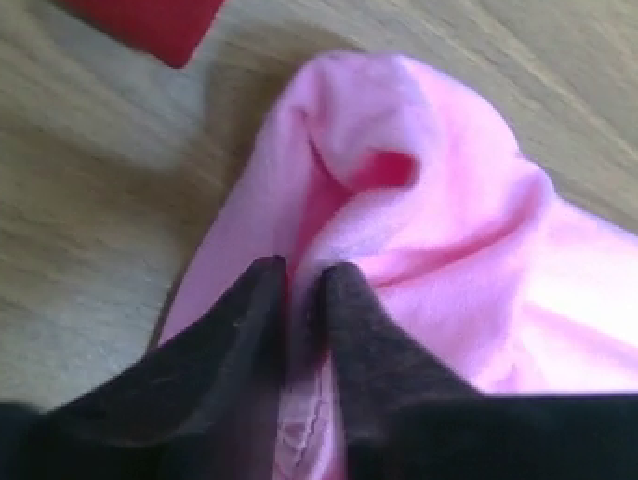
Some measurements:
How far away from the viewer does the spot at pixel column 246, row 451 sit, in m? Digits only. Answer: 0.096
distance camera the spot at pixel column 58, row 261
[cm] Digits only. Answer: 15.9
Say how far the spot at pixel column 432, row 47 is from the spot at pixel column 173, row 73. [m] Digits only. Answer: 0.067
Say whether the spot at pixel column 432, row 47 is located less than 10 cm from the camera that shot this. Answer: No.
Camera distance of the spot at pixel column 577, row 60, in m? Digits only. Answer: 0.206
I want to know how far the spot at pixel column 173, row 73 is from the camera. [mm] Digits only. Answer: 157
